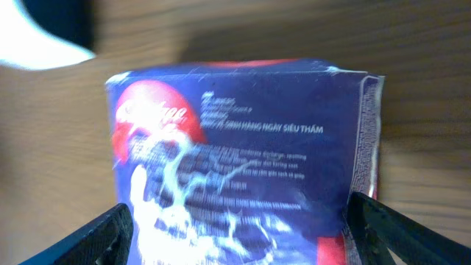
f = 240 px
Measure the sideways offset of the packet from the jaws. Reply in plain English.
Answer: To be in line with the packet, the fingertips should slide 5 millimeters to the right.
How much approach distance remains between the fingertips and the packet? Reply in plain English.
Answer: The forward offset of the packet from the gripper's fingertips along the gripper's pointing direction is 13 millimeters.
